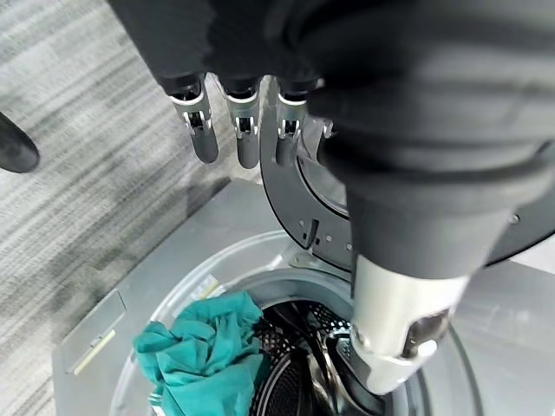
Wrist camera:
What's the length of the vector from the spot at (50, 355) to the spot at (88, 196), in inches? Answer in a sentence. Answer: The straight-line distance between the spot at (50, 355) and the spot at (88, 196) is 13.5 in.
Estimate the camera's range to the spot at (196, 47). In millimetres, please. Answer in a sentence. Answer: Looking through the camera, the spot at (196, 47) is about 73 mm away.
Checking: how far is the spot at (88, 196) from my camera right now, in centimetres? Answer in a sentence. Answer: The spot at (88, 196) is at a depth of 53.3 cm.
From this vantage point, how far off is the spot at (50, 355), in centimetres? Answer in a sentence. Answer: In camera coordinates, the spot at (50, 355) has a depth of 56.2 cm.
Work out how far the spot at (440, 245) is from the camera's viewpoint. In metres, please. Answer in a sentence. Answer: Along the camera's viewing axis, the spot at (440, 245) is 0.062 m out.
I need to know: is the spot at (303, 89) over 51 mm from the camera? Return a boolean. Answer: True
